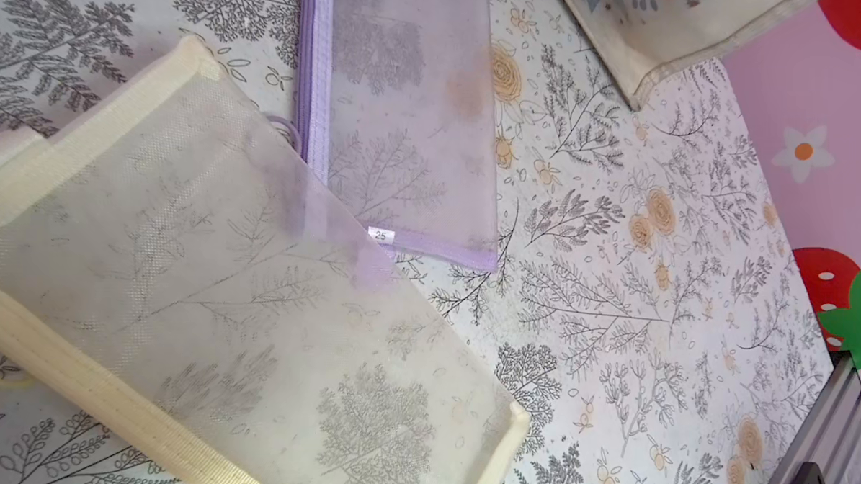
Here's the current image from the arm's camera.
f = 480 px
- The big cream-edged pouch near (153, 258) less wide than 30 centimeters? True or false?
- True.
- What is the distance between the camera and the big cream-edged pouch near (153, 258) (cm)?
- Approximately 18.3 centimeters.
